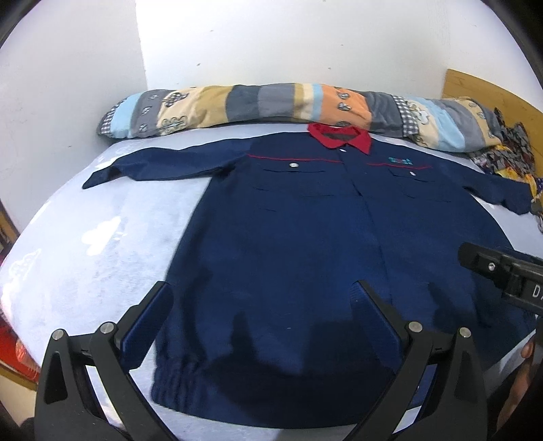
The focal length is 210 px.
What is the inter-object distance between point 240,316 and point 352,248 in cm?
14.4

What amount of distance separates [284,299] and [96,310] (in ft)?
0.75

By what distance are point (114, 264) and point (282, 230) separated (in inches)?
9.41

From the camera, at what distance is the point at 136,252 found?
0.831ft

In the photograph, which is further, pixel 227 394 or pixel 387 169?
pixel 387 169

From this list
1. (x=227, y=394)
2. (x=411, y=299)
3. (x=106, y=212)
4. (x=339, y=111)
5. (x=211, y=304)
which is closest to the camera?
(x=227, y=394)

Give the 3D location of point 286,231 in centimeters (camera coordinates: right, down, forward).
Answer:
(3.0, 1.2, 25.9)

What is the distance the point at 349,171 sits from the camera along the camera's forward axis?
0.37m

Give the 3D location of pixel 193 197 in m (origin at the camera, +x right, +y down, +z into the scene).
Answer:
(-0.116, -0.040, 0.339)

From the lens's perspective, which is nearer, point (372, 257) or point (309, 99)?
point (372, 257)

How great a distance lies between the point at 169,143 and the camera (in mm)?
580

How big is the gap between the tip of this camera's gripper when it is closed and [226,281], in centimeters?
9.2

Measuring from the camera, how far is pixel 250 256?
23.4 cm

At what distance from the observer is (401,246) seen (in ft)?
0.67

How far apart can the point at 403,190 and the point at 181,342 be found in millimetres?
395

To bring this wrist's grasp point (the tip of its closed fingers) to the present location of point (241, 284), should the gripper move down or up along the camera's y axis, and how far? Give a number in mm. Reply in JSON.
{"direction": "down", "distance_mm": 29}

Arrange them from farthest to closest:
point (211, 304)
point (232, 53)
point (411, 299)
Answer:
point (232, 53), point (211, 304), point (411, 299)

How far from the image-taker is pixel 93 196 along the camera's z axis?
383 mm

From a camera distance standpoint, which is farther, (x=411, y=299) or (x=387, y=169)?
(x=387, y=169)

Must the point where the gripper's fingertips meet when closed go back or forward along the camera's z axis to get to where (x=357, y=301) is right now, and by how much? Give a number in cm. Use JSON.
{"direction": "back", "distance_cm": 2.9}

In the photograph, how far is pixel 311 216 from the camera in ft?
0.91

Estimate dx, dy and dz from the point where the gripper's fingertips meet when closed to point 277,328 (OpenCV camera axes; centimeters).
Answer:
(1.3, 5.7, 3.4)

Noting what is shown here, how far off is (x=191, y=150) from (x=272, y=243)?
1.276 feet

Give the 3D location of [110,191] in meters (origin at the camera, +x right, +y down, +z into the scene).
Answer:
(-0.351, -0.071, 0.388)

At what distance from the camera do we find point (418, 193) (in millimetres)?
301

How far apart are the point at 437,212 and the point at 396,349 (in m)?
0.29

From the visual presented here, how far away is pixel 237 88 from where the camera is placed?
0.62m
